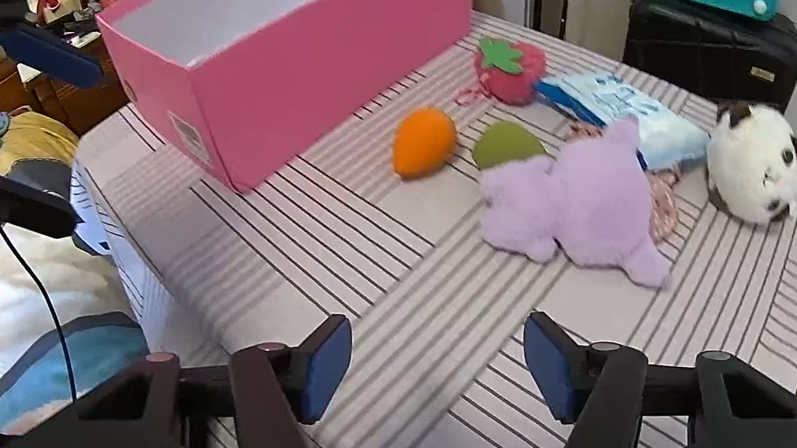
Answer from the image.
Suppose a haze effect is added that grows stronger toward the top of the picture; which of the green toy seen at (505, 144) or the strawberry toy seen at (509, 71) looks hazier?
The strawberry toy
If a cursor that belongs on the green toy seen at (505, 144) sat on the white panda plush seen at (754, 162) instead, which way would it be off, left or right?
Right
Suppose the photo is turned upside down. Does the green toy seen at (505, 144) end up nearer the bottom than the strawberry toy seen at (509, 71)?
No
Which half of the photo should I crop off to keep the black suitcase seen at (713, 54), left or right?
Left
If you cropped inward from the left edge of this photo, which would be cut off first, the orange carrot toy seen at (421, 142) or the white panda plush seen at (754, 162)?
The orange carrot toy
